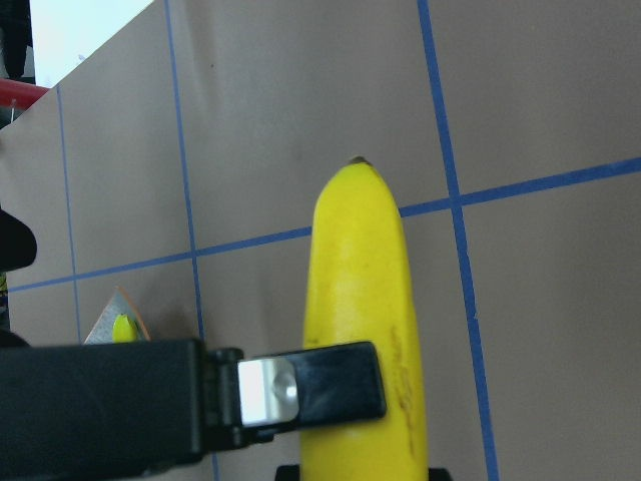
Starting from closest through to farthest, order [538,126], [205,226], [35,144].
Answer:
[538,126], [205,226], [35,144]

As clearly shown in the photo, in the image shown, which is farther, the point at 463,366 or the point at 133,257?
the point at 133,257

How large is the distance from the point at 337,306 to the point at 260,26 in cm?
51.6

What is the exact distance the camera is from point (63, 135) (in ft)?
3.078

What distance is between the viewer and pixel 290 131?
545 millimetres

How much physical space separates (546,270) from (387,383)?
0.957ft

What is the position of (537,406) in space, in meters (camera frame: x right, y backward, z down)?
(0.178, -0.379, 0.138)

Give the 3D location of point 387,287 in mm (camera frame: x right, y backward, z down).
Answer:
(21, -146, 15)

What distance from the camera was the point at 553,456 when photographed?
0.371 metres

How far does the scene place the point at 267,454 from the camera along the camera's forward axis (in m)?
0.582

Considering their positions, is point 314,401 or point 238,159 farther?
point 238,159

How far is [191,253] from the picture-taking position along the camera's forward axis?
0.673 metres

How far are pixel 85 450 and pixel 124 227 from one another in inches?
28.84

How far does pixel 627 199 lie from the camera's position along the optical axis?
33.6 cm

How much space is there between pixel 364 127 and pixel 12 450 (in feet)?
1.376

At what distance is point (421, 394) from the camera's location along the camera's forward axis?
0.437 ft

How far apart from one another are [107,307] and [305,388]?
2.227ft

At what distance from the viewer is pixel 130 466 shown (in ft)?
0.387

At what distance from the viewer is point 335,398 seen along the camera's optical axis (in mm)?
127

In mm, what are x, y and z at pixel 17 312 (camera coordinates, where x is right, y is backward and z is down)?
(-746, -1132, 180)

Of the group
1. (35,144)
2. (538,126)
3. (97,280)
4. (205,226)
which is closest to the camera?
(538,126)

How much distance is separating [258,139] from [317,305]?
455 mm

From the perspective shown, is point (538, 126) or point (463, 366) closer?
point (538, 126)
